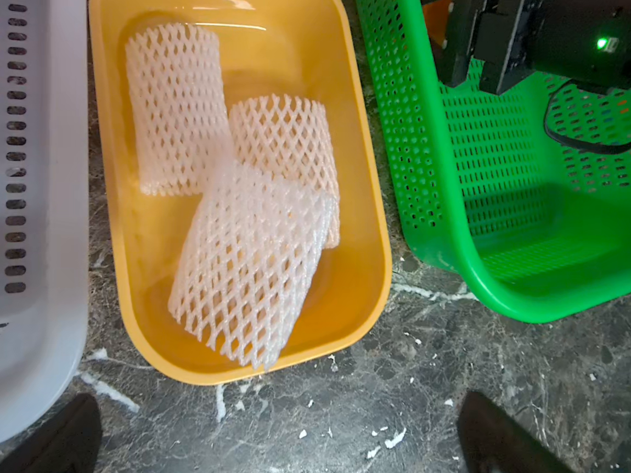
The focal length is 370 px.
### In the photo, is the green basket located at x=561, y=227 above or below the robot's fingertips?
above

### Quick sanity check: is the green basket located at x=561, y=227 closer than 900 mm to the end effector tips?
yes

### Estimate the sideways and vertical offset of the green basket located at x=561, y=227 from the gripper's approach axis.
284 mm to the right; 98 mm down

